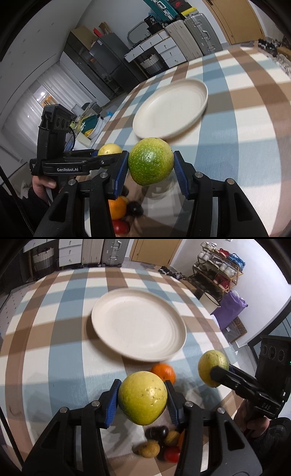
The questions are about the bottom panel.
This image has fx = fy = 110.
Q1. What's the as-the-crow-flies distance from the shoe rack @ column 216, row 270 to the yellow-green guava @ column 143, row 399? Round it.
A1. The distance from the shoe rack @ column 216, row 270 to the yellow-green guava @ column 143, row 399 is 1.84 m.

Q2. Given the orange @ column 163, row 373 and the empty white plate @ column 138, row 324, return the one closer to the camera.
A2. In the depth comparison of the orange @ column 163, row 373 and the empty white plate @ column 138, row 324, the closer one is the orange.

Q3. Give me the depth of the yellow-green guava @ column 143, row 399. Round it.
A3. The camera is separated from the yellow-green guava @ column 143, row 399 by 0.08 m.

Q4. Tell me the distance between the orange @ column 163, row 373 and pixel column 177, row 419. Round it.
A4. From the orange @ column 163, row 373 to pixel column 177, row 419 it is 0.10 m.

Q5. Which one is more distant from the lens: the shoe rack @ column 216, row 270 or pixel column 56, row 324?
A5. Of the shoe rack @ column 216, row 270 and pixel column 56, row 324, the one sitting further away is the shoe rack @ column 216, row 270.

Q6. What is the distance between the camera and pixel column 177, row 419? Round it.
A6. In camera coordinates, pixel column 177, row 419 has a depth of 0.06 m.

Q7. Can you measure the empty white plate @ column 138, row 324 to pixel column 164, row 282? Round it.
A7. The empty white plate @ column 138, row 324 and pixel column 164, row 282 are 0.32 m apart.

